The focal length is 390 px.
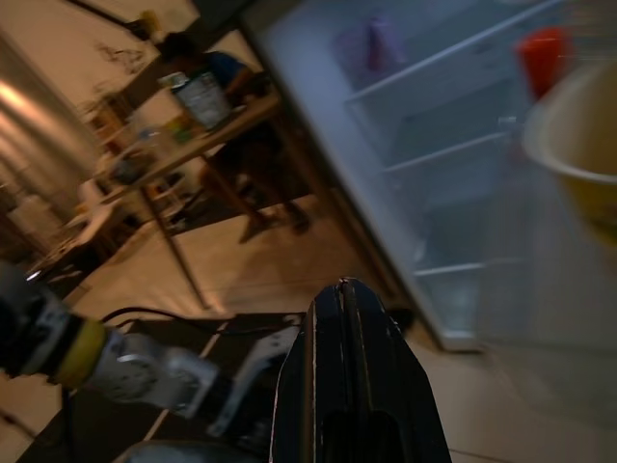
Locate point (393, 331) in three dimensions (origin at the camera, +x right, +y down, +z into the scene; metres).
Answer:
(0.018, 0.023, 0.083)

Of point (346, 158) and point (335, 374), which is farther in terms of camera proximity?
point (346, 158)

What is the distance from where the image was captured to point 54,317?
312mm

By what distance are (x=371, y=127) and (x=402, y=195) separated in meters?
0.16

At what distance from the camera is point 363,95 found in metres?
0.78

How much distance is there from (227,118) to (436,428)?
1.28 m

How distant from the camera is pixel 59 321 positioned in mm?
314

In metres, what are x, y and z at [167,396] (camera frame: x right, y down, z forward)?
(-0.130, 0.157, 0.352)

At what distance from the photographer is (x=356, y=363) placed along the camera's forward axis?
0.240ft

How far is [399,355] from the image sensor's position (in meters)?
0.08

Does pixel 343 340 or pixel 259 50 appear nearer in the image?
pixel 343 340

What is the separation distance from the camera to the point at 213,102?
1.23 m

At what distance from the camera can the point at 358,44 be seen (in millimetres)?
762

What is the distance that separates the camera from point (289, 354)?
0.269 ft

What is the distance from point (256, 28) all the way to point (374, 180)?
35.9 cm

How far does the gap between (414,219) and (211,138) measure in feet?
2.18

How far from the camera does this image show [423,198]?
908mm

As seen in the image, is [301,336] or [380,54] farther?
[380,54]

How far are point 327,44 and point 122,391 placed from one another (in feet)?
2.18

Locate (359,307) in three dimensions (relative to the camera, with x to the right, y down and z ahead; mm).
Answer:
(11, 18, 87)

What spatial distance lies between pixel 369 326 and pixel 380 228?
735 mm
